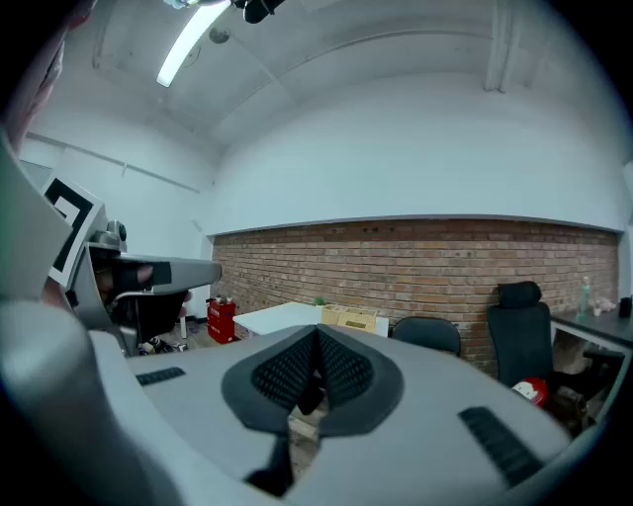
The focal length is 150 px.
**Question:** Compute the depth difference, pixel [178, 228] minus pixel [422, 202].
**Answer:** ~94 cm

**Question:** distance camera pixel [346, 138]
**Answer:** ~107 cm

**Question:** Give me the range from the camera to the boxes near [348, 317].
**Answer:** ~71 cm

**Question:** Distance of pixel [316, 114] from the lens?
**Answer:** ~127 cm

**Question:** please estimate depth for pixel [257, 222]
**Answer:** ~141 cm

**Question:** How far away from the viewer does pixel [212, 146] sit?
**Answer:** ~206 cm

